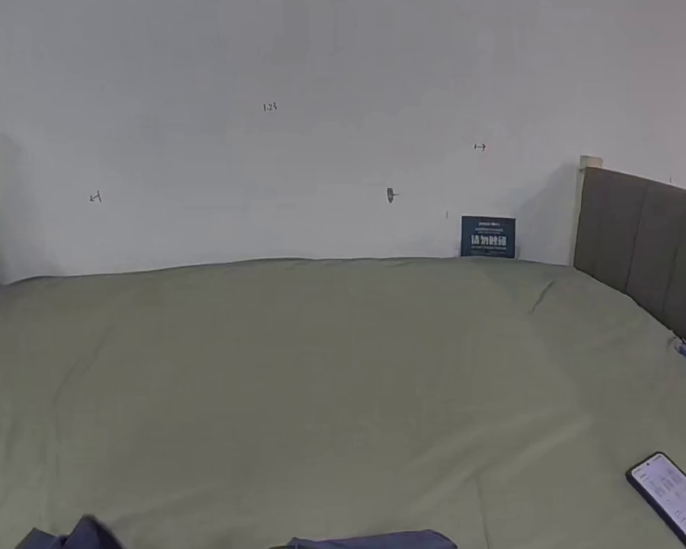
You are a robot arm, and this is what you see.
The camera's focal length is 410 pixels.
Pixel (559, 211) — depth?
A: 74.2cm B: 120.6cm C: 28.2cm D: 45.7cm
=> B: 120.6cm
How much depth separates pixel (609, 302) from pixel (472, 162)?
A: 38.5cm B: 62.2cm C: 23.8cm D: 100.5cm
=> A: 38.5cm
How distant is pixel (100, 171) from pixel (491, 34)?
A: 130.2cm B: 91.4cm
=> A: 130.2cm
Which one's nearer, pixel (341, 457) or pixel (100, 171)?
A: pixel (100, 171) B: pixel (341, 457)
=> B: pixel (341, 457)
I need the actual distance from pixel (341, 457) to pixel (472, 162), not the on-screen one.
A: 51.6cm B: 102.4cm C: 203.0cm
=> B: 102.4cm
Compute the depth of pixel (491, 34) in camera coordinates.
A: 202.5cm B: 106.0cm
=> B: 106.0cm
